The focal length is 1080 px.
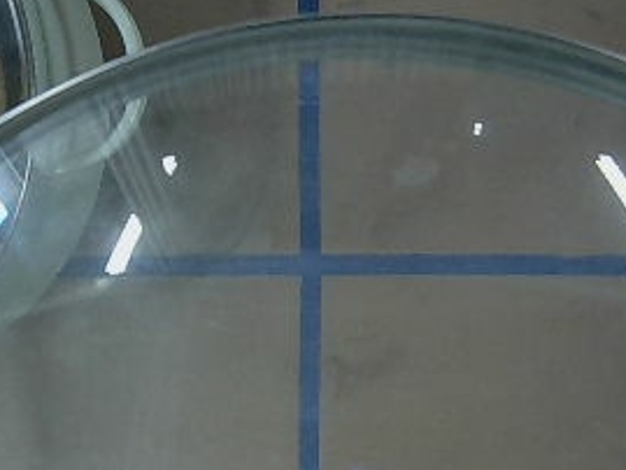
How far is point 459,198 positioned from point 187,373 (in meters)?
0.151

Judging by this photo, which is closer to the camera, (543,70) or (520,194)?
(543,70)

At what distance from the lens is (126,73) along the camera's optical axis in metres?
0.204

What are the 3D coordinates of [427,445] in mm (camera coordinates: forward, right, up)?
(513, 55, -101)

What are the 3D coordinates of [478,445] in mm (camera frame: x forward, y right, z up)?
(513, 79, -101)

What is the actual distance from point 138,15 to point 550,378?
25.7cm

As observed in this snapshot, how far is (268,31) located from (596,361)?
0.352 m

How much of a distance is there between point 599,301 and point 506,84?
1.052 ft

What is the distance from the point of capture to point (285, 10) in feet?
1.639

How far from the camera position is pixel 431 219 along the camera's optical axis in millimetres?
501

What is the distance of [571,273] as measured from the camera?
503 mm

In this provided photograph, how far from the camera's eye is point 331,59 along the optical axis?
20.6 cm

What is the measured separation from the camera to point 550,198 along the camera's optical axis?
498mm

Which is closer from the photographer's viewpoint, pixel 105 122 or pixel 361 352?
pixel 105 122

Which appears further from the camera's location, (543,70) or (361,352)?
(361,352)

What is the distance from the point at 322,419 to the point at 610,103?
33.4 centimetres

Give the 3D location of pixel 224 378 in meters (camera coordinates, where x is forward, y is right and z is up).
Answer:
(0.508, -0.042, -0.068)

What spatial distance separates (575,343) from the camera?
50.7cm

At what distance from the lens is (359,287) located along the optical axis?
0.505 meters

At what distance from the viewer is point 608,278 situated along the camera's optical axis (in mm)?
502

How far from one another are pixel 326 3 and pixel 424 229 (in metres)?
0.113
